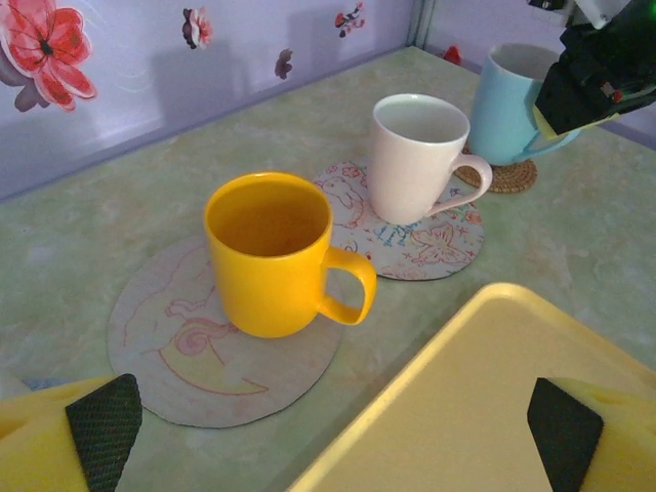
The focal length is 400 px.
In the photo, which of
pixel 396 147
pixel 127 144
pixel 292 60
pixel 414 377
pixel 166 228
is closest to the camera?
pixel 414 377

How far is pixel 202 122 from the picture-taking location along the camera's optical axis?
0.512m

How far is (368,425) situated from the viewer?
263mm

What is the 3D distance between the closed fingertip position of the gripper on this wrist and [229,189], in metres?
0.198

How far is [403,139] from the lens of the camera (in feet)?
1.027

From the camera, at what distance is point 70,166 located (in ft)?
1.435

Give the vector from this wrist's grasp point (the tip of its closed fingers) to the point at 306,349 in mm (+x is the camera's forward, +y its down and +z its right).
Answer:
(204, 47, -17)

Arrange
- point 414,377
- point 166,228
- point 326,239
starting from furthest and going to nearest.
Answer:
1. point 166,228
2. point 414,377
3. point 326,239

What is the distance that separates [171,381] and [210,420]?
4.1 cm

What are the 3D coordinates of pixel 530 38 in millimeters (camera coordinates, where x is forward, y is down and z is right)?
(633, -329, 322)

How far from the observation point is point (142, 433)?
0.254 meters

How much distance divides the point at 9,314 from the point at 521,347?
393 millimetres

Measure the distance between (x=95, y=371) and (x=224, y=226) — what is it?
0.449ft

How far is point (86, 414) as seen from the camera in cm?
8.0

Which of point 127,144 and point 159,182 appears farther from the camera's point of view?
point 127,144

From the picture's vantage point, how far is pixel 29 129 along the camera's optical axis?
1.285ft

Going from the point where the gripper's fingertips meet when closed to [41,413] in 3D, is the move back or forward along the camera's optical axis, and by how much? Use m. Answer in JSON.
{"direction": "back", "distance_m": 0.024}

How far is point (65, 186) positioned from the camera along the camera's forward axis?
403mm

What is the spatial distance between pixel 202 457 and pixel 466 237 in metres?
0.293

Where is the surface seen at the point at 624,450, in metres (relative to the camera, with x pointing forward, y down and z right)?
(0.068, 0.035, 0.051)

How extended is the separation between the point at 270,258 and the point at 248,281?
27 mm

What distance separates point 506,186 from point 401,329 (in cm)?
23.2

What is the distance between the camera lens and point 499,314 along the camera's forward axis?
0.330 meters

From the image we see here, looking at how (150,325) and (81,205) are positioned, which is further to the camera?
(81,205)

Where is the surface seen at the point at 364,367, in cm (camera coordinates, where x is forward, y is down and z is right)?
(29.5, 8.9, 2.7)

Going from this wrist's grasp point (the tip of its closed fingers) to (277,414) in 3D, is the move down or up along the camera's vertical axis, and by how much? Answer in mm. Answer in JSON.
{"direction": "down", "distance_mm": 83}
